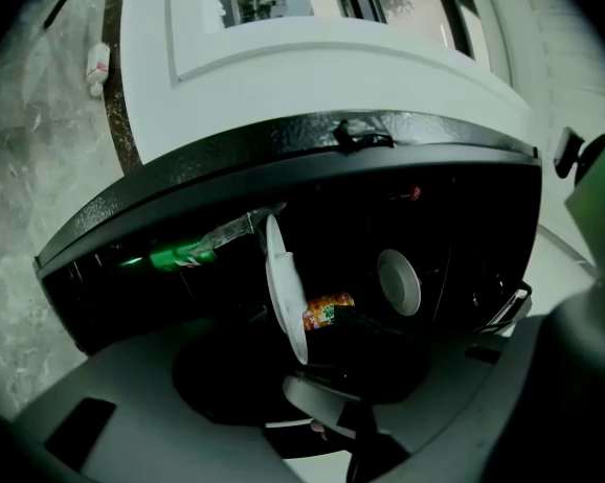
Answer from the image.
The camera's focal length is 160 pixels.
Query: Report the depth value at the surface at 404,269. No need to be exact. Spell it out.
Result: Twenty-seven centimetres
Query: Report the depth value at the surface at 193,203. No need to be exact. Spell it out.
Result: Seven centimetres
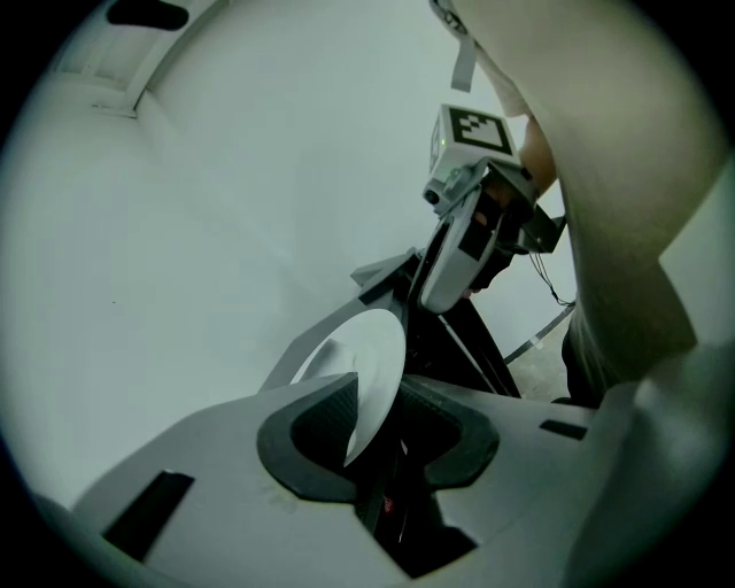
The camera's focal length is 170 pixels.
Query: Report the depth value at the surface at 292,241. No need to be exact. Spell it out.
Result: Fifty-six centimetres
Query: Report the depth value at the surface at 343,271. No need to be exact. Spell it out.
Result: Sixty-one centimetres
